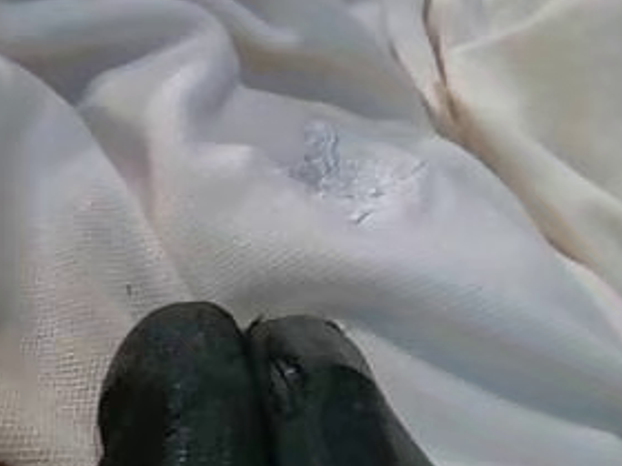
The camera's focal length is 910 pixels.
**Question:** At what distance from the camera does the white shirt @ <185, 129> appear?
**Answer:** about 12.2 cm

**Question:** What's the distance from my viewpoint to the spot at <218, 132>?
**Answer:** about 12.7 cm

**Question:** In this picture, how far from the camera is the spot at <32, 382>?
**Answer:** about 9.7 cm

**Question:** Depth difference? the spot at <38, 74> vs. the spot at <318, 325>.
**Answer:** about 2.5 cm

**Question:** between the spot at <429, 114> and the spot at <274, 449> which is further from camera
**Answer:** the spot at <429, 114>

